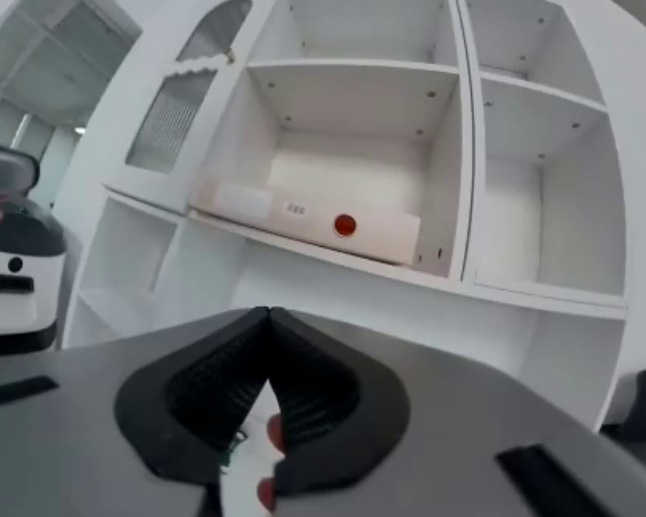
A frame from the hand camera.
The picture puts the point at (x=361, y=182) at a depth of fifty-two centimetres.
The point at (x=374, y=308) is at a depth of fifty-two centimetres.
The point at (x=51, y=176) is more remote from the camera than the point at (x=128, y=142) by two hundred nineteen centimetres.
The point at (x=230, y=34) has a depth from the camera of thirty-four centimetres.
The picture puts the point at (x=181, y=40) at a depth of thirty-seven centimetres.
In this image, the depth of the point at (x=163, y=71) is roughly thirty-seven centimetres.
